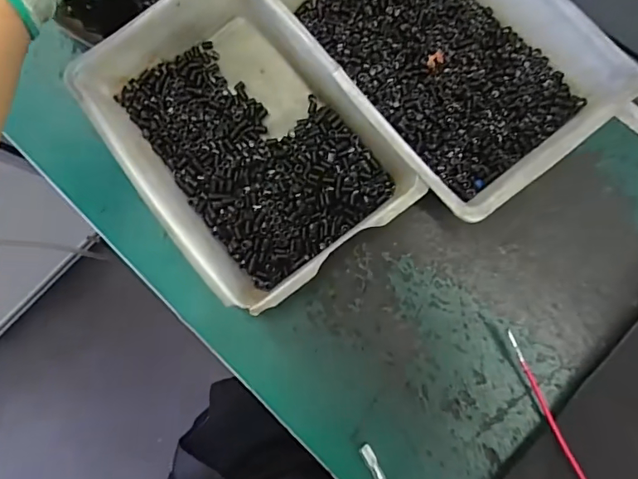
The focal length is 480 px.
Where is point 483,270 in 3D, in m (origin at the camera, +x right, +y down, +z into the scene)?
(0.109, 0.019, 0.319)

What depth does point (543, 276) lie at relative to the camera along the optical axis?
31.6cm

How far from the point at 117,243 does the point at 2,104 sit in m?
0.12

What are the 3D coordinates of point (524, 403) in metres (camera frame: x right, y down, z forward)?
(0.128, 0.100, 0.308)

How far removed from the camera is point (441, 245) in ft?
1.06

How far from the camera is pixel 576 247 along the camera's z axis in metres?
0.32

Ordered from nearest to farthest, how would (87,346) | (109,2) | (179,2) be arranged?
(179,2)
(109,2)
(87,346)

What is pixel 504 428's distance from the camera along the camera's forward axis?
0.31 m

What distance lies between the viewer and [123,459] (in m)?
1.10

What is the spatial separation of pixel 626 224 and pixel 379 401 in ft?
0.65

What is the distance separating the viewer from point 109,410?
1.09 m

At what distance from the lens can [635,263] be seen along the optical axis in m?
0.31

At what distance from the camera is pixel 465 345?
12.38 inches

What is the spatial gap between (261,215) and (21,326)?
91.6cm

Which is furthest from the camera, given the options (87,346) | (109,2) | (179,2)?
(87,346)

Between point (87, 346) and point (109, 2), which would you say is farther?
point (87, 346)

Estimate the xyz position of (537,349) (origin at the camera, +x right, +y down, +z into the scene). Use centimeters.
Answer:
(13.9, 6.8, 31.0)

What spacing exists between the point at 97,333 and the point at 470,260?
0.97 m

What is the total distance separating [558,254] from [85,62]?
0.33m

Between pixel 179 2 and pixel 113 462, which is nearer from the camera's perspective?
pixel 179 2

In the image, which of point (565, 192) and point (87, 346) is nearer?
point (565, 192)

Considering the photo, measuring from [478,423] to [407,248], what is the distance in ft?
0.38

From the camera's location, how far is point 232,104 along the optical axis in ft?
1.11
